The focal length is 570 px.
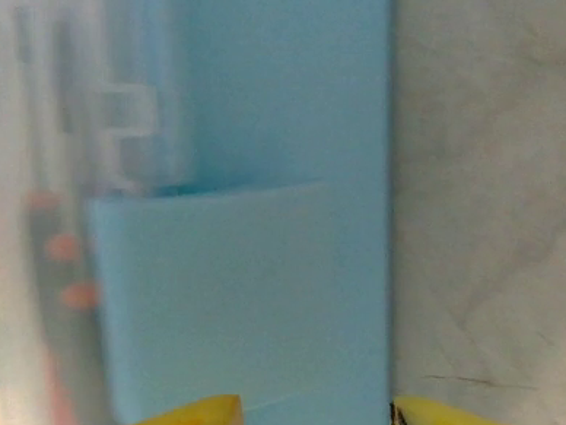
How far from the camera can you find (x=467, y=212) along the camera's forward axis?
145mm

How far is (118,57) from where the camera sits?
12.1 centimetres

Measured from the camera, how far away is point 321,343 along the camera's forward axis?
0.137 m

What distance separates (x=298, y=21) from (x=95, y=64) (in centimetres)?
4.8

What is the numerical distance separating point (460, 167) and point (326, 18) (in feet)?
0.165

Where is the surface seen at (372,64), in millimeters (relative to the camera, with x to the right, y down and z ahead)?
(24, -39, 150)

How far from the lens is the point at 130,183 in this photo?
12.3cm

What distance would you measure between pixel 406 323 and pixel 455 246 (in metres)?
0.034

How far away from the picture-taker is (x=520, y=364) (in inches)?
5.46

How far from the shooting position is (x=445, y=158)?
0.483 feet

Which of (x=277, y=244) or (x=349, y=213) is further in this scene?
(x=349, y=213)

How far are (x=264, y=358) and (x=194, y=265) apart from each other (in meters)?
0.028

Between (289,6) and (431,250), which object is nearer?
(289,6)

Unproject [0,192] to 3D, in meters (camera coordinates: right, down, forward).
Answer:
(-0.063, -0.005, 0.131)

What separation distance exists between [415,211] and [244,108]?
0.059m

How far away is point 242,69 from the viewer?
5.11 inches

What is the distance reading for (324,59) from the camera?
0.464ft

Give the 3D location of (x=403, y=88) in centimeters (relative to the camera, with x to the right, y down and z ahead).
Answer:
(3.3, -3.3, 15.3)

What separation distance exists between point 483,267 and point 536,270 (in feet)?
0.049

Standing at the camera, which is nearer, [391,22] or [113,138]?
[113,138]

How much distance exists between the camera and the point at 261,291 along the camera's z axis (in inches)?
4.95
